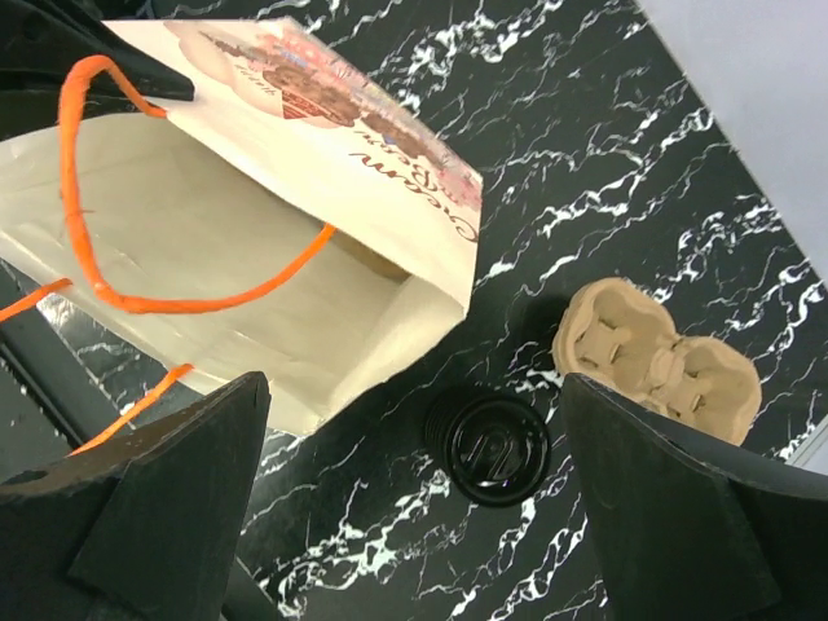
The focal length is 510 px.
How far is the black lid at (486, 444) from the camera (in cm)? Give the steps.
Real size ≈ 8.4 cm
Edges: (449, 475), (531, 409)
Size in the image = √((531 − 449)² + (475 − 409)²) = 105 px
Depth = focal length × real size / size in the image = 510 × 8.4 / 105 = 40.8 cm
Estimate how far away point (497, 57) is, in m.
0.542
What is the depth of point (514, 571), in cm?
49.2
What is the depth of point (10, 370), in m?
0.409
